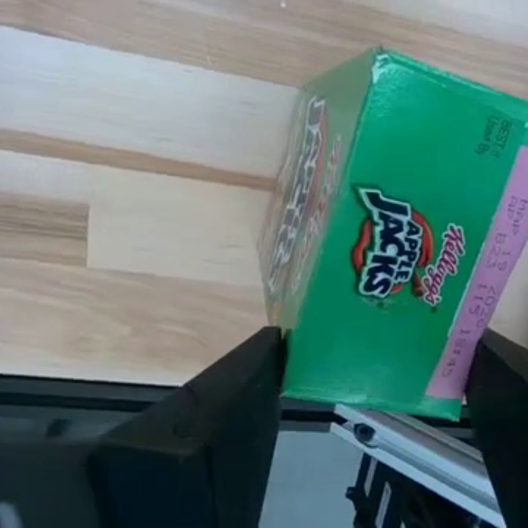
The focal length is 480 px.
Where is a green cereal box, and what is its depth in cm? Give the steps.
Location: (423, 163)
Edges: (328, 400), (450, 74)
Span in the image = √((450 - 328)² + (400 - 74)²) = 348 px
Actual span ≈ 6.4 cm
Distance = focal length × actual span / span in the image = 480 × 6.4 / 348 = 8.8 cm
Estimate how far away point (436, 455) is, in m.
0.205
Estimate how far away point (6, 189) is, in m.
0.184
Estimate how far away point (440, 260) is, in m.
0.089
